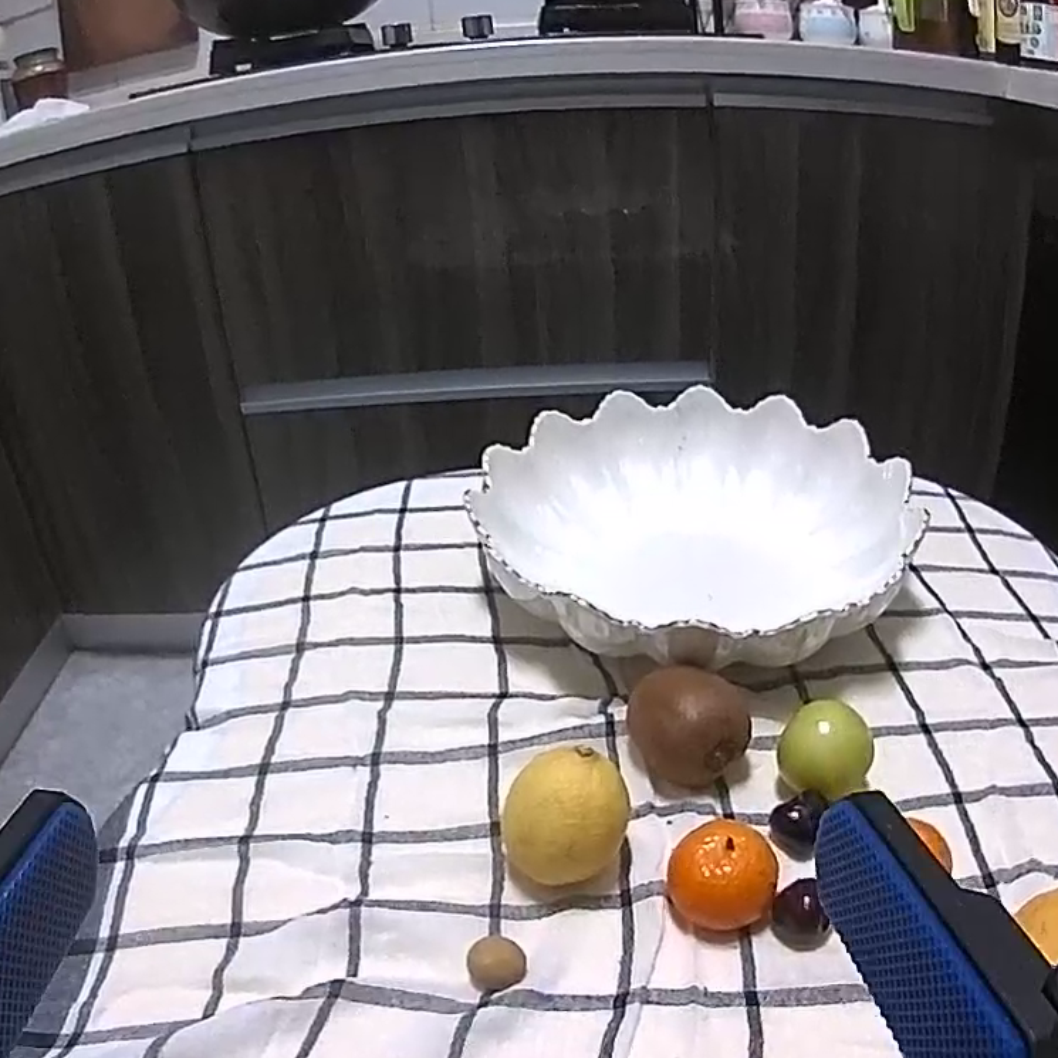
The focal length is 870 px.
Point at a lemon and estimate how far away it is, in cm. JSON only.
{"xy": [567, 814], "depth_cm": 33.8}
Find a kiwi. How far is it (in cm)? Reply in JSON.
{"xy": [690, 724], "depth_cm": 38.8}
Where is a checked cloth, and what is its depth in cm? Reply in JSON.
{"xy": [411, 1006], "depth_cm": 31.5}
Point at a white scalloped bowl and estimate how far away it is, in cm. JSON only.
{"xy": [702, 537], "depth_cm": 59.0}
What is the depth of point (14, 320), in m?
1.036
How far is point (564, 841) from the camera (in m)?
0.339
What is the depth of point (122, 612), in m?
1.287
